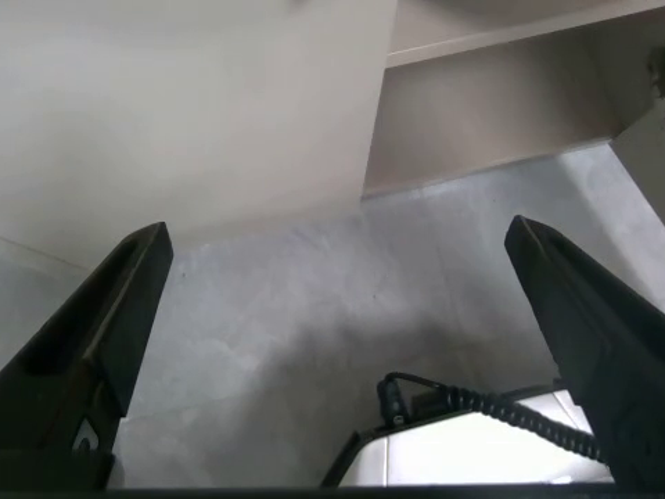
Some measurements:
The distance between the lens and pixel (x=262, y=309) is 0.702 meters.
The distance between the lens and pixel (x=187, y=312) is 0.695 meters.
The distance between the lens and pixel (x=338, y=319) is 0.703 meters.
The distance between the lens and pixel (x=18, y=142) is 0.305 meters.
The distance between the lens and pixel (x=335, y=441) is 0.657 meters.
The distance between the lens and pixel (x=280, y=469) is 0.644 meters.
